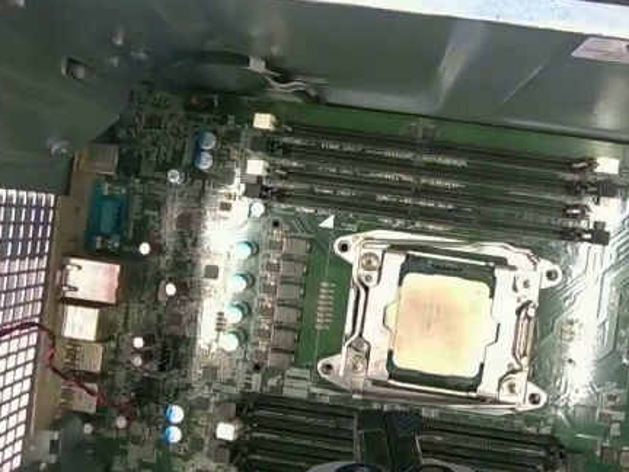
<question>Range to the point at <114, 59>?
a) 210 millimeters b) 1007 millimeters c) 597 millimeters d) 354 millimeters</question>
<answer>a</answer>
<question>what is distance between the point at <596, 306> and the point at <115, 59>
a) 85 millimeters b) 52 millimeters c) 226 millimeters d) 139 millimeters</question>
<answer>c</answer>
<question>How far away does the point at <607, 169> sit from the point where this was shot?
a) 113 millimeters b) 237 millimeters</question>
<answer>b</answer>
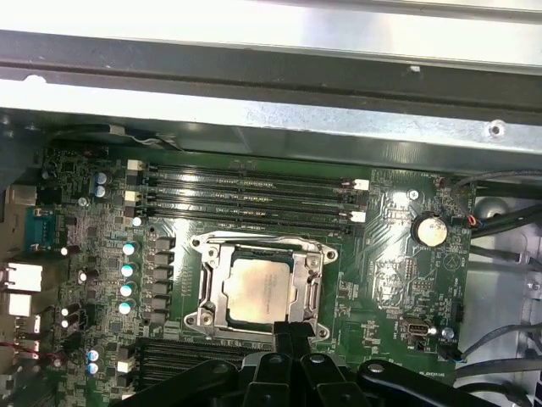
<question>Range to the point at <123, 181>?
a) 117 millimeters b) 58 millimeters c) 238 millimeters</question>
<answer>c</answer>
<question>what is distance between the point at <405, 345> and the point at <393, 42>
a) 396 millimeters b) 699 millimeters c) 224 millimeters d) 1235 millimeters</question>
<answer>c</answer>
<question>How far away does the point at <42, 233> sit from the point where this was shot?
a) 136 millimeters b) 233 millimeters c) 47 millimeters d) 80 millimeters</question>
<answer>b</answer>
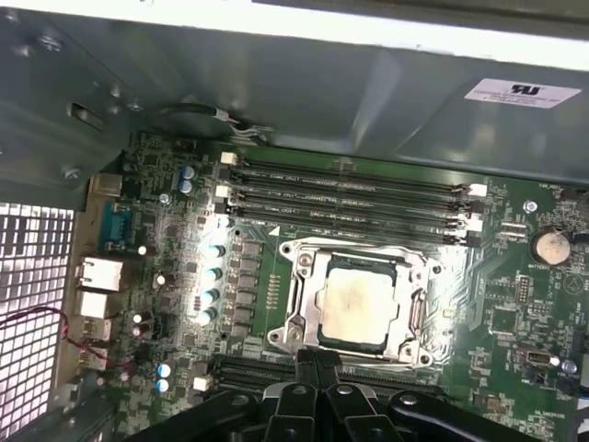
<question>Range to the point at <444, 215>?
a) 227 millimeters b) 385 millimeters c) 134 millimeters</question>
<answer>a</answer>
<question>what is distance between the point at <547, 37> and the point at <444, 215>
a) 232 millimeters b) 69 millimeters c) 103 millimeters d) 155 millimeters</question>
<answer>d</answer>
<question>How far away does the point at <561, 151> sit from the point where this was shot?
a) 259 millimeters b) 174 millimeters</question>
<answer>b</answer>
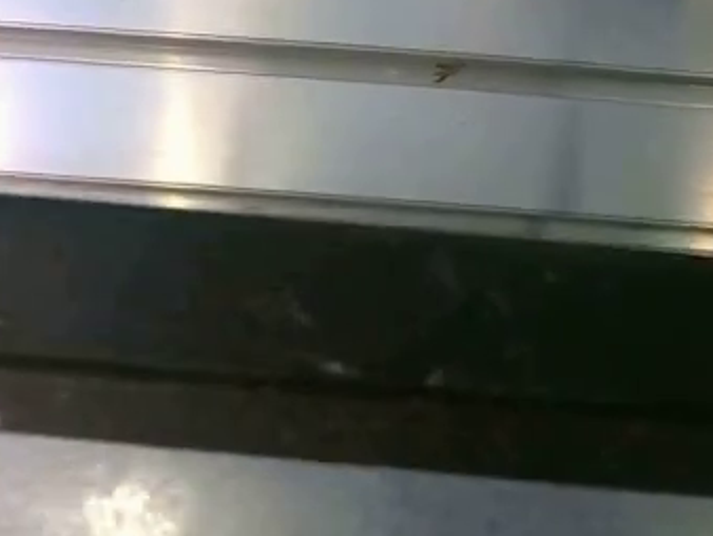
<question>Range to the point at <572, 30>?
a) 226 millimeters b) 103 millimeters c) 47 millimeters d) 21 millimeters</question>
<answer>a</answer>
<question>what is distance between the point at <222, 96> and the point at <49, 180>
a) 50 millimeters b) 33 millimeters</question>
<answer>a</answer>
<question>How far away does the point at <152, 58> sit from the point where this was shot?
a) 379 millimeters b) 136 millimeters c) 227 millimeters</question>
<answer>c</answer>
